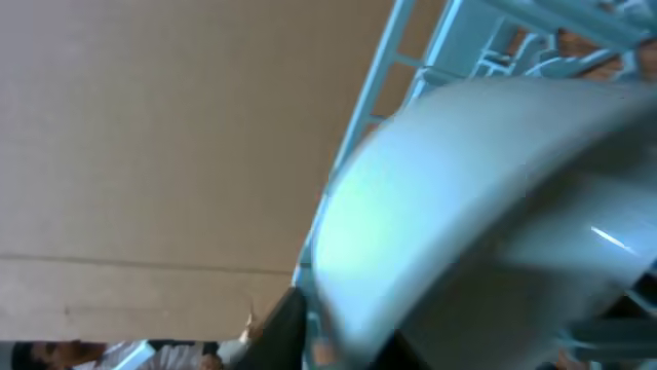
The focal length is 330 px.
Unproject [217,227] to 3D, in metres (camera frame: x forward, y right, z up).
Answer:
(0.419, -0.141, -0.052)

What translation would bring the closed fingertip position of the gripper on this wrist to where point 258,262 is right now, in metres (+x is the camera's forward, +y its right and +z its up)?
(0.368, -0.098, -0.073)

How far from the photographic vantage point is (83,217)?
0.367m

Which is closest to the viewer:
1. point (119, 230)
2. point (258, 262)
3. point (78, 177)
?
point (78, 177)

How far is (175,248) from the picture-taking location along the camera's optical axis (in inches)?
16.42

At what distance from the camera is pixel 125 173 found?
1.166 feet

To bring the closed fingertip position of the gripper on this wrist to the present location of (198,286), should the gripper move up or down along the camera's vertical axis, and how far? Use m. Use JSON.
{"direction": "down", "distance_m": 0.104}

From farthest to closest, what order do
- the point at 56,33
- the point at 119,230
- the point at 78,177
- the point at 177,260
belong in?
the point at 177,260 → the point at 119,230 → the point at 78,177 → the point at 56,33

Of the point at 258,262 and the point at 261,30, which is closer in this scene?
the point at 261,30

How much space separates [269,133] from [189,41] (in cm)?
11.8

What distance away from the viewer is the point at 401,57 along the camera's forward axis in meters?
0.259

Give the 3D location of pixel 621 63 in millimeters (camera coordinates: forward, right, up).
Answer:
(179, 158, 66)

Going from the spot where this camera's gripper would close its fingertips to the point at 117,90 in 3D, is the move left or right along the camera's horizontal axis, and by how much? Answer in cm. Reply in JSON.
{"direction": "left", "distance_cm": 20.1}

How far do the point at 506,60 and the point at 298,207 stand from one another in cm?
28.2

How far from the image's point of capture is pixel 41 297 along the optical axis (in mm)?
403

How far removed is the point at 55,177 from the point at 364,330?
400mm

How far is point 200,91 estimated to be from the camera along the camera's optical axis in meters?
0.334

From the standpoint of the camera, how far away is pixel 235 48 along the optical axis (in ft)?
1.059

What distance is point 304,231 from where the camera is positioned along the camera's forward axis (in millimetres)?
456

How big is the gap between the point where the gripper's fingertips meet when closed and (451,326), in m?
0.064

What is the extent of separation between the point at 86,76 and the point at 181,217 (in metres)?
0.174

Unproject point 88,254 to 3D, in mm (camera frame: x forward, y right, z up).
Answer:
(391, -285, -81)

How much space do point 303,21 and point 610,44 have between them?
24.6 centimetres

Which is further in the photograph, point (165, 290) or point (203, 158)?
point (165, 290)

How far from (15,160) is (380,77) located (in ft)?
1.171

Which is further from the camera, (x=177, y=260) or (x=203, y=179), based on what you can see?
(x=177, y=260)

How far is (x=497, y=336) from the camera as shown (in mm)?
133
